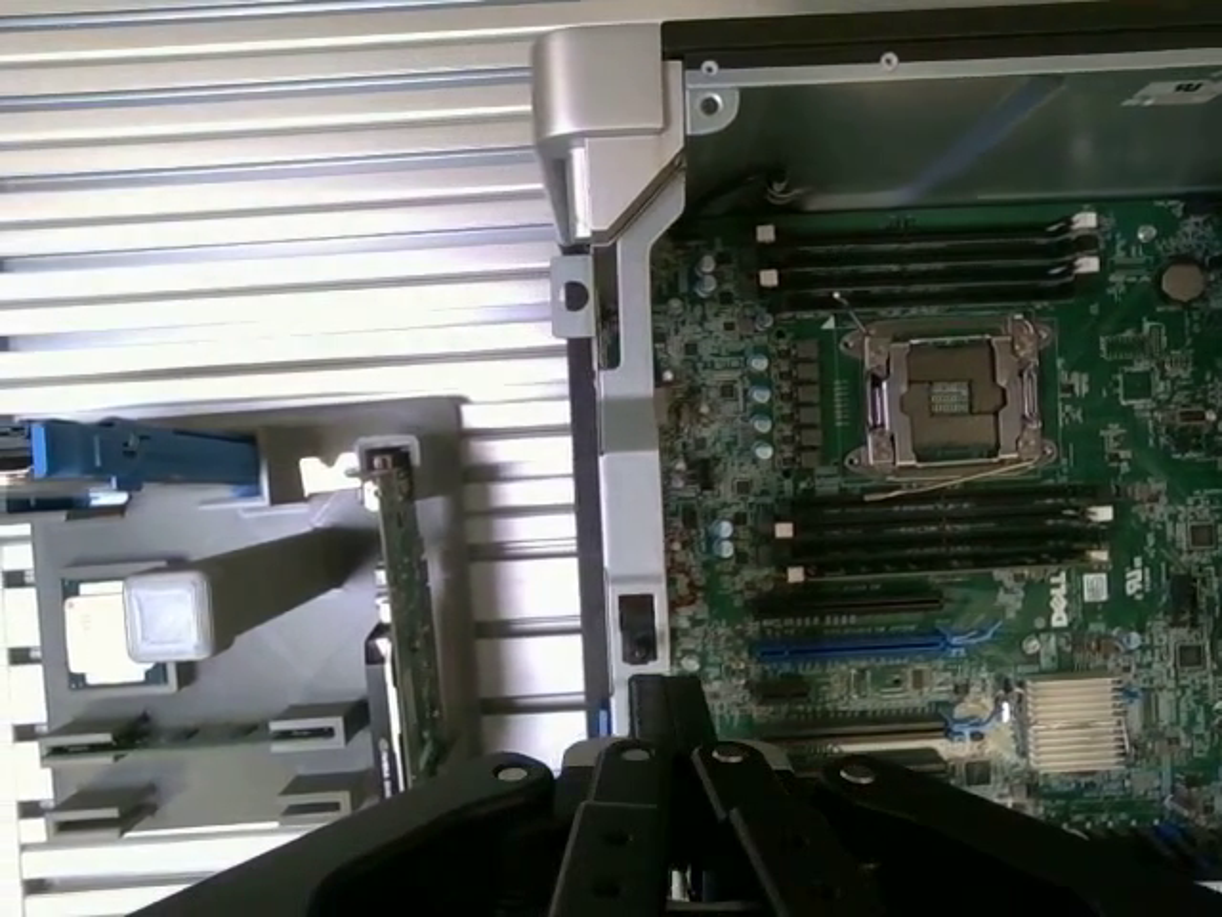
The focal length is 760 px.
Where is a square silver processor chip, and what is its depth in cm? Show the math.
Pixel: (951, 383)
Edge pixels: (865, 399), (1039, 393)
Size in the image = √((1039 - 865)² + (399 - 393)²) = 174 px
Real size ≈ 8.2 cm
Depth = focal length × real size / size in the image = 760 × 8.2 / 174 = 35.8 cm
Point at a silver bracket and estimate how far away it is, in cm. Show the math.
Pixel: (569, 268)
Edge pixels: (571, 257), (574, 337)
Size in the image = √((574 - 571)² + (337 - 257)²) = 80 px
Real size ≈ 2.4 cm
Depth = focal length × real size / size in the image = 760 × 2.4 / 80 = 22.8 cm
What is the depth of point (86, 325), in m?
0.378
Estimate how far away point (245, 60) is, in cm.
37.6
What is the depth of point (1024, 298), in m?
0.353
